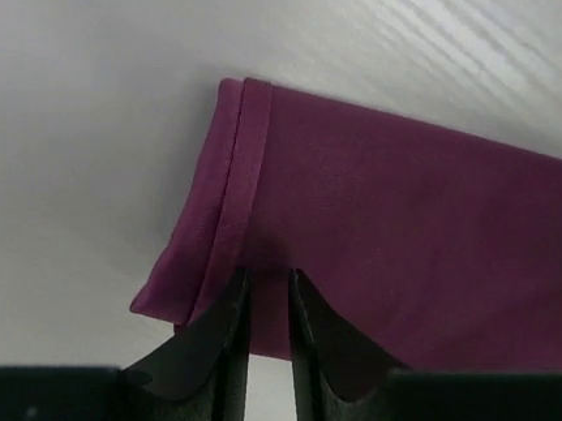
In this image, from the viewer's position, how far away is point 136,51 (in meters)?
0.157

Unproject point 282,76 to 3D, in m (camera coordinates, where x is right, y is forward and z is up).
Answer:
(0.000, 0.164, 0.043)

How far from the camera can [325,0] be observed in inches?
6.29

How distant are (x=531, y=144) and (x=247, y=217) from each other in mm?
105

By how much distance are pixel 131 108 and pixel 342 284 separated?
0.087 meters

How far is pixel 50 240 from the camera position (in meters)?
0.168

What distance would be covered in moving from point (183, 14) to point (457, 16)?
8.7 cm

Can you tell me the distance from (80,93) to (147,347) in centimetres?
9.0

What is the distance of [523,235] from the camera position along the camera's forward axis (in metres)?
0.172

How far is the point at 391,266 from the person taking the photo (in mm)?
166

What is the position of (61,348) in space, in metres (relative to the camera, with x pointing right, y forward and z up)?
(-0.077, 0.178, -0.049)

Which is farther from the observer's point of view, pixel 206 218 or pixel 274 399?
pixel 274 399

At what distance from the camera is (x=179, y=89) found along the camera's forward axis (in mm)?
161

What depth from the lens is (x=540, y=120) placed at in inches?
7.00

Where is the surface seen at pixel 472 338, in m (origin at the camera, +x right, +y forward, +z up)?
(0.066, 0.176, -0.044)

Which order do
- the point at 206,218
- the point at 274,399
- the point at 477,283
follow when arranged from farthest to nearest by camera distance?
the point at 274,399 > the point at 477,283 > the point at 206,218

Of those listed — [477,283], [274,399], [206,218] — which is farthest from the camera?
[274,399]

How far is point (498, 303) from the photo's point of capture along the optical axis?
0.572 feet

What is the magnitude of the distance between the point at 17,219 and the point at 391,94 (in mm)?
129

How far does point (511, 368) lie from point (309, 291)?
0.333 feet

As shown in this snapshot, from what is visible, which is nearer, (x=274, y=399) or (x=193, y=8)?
(x=193, y=8)

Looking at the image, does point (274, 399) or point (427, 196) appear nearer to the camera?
point (427, 196)

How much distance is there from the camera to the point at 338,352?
0.283 ft
